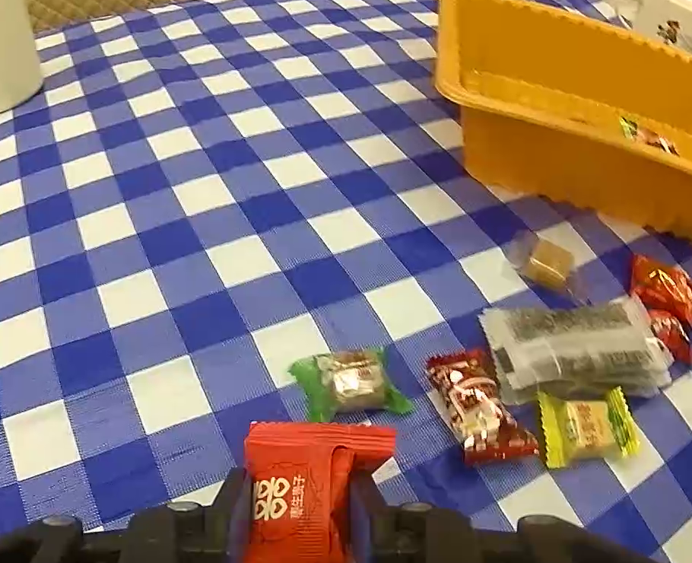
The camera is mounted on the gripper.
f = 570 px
Check whether the distance from the camera to the point at [426, 18] is below 0.21 m. True or false?
Answer:
false
How far does the camera sit from the point at [665, 290], in m? Reply in plain English.
Answer:
0.269 m or so.
I want to know how far the point at [559, 432] is from the camera. (in m) Reply in plain English.
Answer:
About 0.216 m from the camera.
Depth estimate for the point at [289, 418], please. (in m) Reply in plain English.
Answer:
The camera is 0.215 m from the point at [289, 418].
Who is nearer to the camera, the point at [557, 332] or the point at [206, 44]? Reply in plain English.
Answer:
The point at [557, 332], it seems.
what depth is the point at [647, 357] at
(in m) Reply in plain English.
Answer:
I'd estimate 0.231 m.
